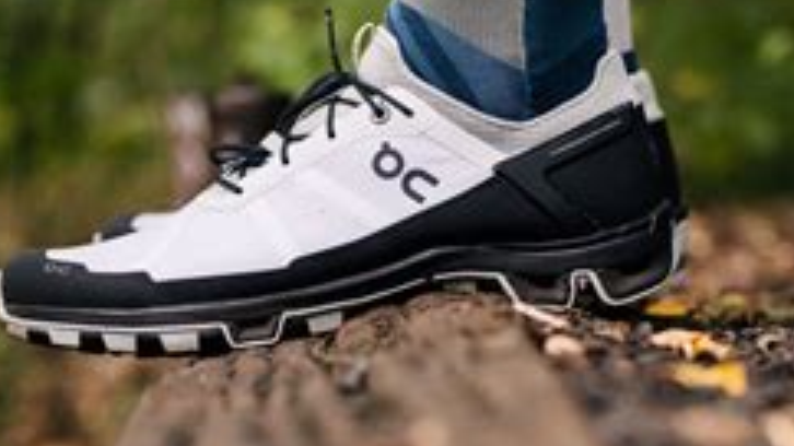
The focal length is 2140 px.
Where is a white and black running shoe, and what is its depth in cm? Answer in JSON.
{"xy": [372, 221], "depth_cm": 88.5}
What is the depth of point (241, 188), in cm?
90.1
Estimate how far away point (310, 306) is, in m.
0.894
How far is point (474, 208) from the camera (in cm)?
89.6
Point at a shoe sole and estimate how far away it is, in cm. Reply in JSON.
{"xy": [372, 290], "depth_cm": 89.7}
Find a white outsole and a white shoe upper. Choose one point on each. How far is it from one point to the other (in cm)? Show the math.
White outsole: at (300, 319), depth ≈ 89.6 cm
White shoe upper: at (349, 175), depth ≈ 89.2 cm
Offset in the image plane ≈ 6.4 cm
Depth offset = 89.6 − 89.2 = 0.4 cm
Total distance = √(offset in the image plane² + depth offset²) = √(6.4² + 0.4²) = 6.4 cm
